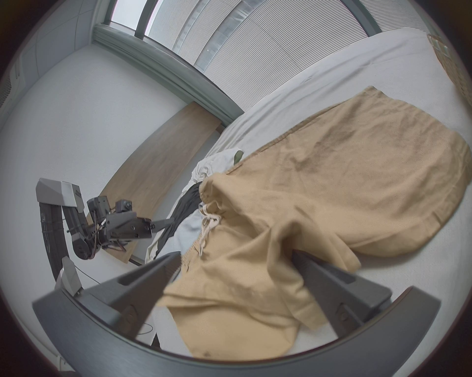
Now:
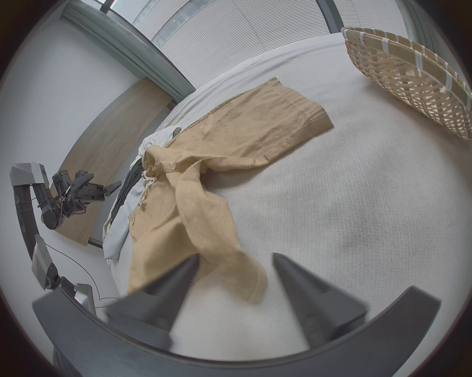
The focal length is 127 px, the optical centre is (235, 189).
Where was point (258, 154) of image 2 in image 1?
[423, 211]
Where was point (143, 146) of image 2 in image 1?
[197, 170]
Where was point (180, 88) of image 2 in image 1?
[229, 111]
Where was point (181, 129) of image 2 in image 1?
[243, 152]
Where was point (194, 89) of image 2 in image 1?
[242, 111]
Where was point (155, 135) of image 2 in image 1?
[212, 159]
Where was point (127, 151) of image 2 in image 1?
[178, 173]
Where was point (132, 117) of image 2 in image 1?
[183, 140]
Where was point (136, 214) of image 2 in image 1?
[192, 260]
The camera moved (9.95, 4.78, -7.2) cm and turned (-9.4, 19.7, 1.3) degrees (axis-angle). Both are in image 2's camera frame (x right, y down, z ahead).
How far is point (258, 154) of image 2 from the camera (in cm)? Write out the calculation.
Match in image 1: (423, 211)
Lens distortion: too large to triangulate
Depth ≈ 15.2 cm
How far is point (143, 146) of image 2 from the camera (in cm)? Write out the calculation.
Match in image 1: (197, 170)
Lens distortion: too large to triangulate
Depth ≈ 51.0 cm
